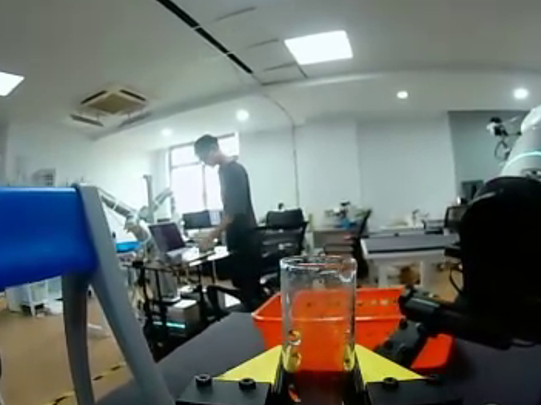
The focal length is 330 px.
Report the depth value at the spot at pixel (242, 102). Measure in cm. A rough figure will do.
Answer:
427 cm
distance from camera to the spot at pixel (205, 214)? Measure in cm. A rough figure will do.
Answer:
569 cm
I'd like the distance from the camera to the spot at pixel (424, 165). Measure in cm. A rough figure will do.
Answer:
474 cm
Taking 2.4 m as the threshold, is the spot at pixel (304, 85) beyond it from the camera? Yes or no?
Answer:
Yes
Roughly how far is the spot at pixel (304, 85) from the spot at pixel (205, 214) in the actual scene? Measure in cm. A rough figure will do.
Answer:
291 cm
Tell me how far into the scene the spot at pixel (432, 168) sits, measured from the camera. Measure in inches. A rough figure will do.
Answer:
185 in
